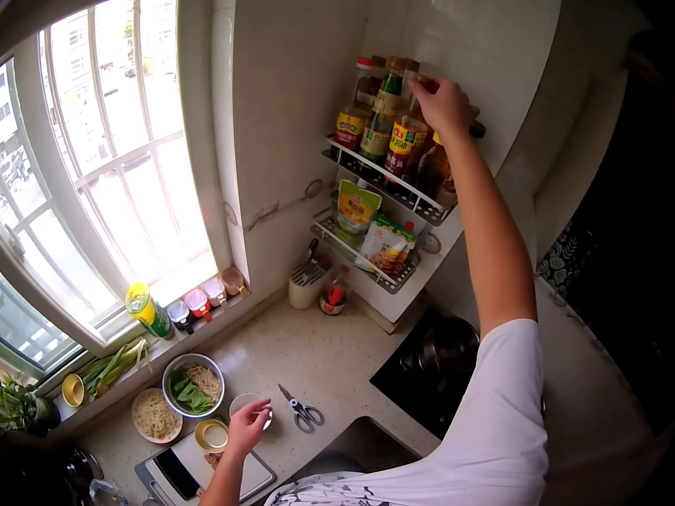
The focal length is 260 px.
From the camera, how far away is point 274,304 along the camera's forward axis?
981mm

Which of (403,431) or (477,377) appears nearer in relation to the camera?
(477,377)

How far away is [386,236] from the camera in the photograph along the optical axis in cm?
64.2

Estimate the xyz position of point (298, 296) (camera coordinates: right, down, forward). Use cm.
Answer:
(-14.0, 15.8, 92.3)

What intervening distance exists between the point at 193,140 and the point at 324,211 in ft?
1.475

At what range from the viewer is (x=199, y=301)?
0.719m

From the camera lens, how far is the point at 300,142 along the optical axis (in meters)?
0.571

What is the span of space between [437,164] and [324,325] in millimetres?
724

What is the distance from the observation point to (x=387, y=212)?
0.731 m

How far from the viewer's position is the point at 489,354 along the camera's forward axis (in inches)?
9.74

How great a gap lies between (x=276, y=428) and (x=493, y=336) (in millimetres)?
729

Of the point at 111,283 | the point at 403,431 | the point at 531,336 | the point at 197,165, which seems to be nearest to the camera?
the point at 531,336

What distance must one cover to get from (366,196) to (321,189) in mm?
182

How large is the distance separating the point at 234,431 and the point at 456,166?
622 millimetres

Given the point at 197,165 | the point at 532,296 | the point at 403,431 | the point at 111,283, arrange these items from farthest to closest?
1. the point at 403,431
2. the point at 111,283
3. the point at 197,165
4. the point at 532,296

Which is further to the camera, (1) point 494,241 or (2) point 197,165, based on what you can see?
(2) point 197,165

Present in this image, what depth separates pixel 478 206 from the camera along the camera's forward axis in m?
0.301

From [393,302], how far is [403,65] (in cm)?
75.8

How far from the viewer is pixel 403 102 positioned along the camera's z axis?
41.1 centimetres

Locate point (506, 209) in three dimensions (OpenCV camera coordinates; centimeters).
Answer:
(22.1, -5.5, 28.5)

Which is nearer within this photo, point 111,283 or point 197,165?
point 197,165

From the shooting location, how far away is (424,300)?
1084 millimetres

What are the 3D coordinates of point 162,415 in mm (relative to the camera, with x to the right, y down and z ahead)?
(-537, 522, 561)
